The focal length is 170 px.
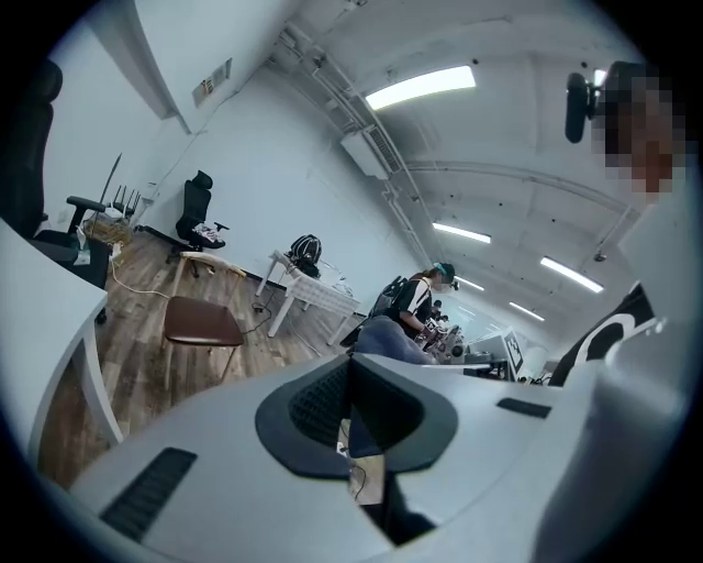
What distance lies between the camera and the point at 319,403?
0.239 ft

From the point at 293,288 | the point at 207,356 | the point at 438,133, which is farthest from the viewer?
the point at 438,133

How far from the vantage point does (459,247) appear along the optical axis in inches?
192.16

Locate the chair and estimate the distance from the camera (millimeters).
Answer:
(202, 322), 657 millimeters

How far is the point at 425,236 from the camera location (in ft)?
15.005

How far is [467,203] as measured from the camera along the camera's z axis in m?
3.048

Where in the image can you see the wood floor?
(132, 337)

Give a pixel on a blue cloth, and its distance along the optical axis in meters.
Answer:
(385, 337), 0.161 meters

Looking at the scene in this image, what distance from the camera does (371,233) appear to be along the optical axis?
3934mm

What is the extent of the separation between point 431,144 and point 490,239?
1.927m

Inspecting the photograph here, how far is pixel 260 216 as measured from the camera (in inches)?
94.82

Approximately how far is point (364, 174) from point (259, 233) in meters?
2.397

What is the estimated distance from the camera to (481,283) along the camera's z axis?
5237 mm

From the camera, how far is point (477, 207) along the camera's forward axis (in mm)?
2929

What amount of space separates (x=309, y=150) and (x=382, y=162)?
4.195 feet

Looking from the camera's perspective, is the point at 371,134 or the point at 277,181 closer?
the point at 371,134

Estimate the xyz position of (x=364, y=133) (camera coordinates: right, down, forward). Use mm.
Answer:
(229, -2203, 2090)

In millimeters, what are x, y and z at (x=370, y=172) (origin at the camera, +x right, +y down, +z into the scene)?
(416, -2021, 2896)

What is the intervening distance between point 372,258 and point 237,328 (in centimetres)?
374.7

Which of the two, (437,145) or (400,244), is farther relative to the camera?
(400,244)
